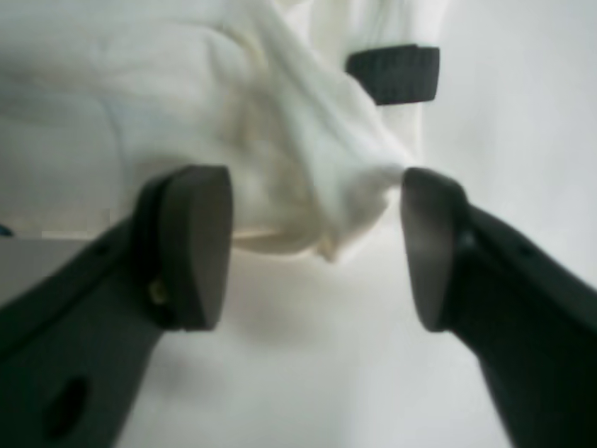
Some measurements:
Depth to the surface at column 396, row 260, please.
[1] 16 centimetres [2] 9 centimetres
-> [1]
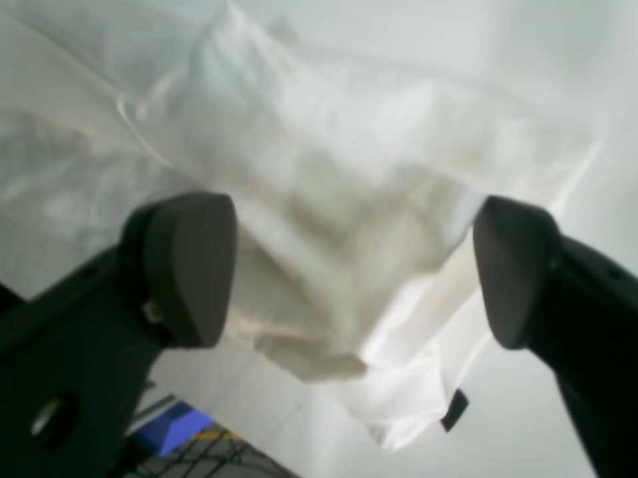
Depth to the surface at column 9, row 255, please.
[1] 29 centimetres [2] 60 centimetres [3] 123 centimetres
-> [1]
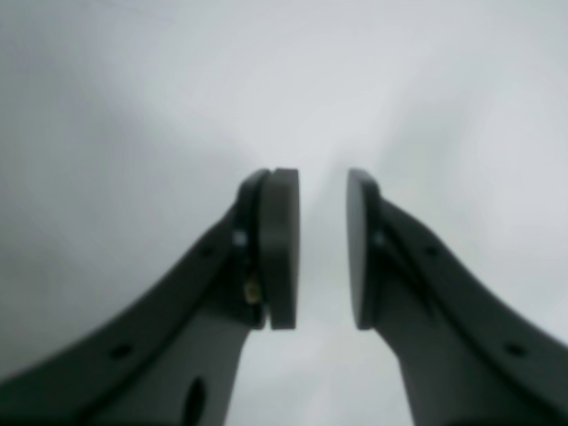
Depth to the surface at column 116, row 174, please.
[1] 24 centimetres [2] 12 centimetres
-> [1]
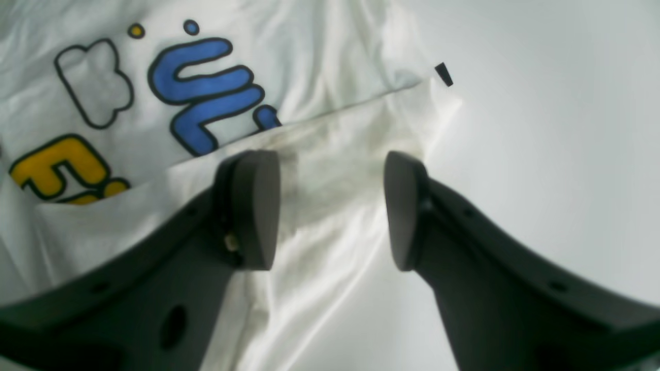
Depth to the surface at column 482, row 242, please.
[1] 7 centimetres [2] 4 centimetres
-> [1]
